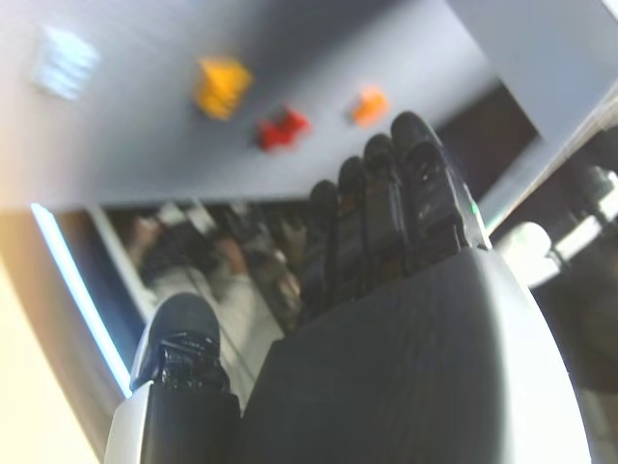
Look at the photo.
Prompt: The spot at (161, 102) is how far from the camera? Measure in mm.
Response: 235 millimetres.

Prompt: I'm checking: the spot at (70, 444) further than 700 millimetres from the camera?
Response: Nope.

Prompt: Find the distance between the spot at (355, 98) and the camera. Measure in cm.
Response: 39.1 centimetres.

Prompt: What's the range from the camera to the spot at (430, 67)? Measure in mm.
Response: 422 millimetres.

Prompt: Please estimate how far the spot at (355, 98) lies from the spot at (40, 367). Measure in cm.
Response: 50.3 centimetres.

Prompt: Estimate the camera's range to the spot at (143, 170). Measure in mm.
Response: 300 millimetres.

